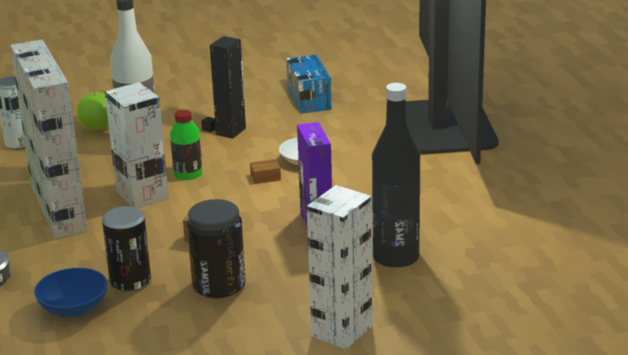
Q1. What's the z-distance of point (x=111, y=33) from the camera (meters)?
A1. About 3.02 metres.

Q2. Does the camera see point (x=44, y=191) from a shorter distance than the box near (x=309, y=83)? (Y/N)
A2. Y.

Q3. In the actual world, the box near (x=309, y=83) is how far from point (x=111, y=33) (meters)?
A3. About 0.65 metres.

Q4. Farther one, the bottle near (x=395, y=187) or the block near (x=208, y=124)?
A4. The block.

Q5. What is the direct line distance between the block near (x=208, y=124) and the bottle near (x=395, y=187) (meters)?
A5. About 0.62 metres.

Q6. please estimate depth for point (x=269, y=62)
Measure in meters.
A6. About 2.85 metres.

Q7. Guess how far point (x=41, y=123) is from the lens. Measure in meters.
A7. About 2.11 metres.

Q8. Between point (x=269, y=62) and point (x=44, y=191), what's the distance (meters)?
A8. About 0.78 metres.

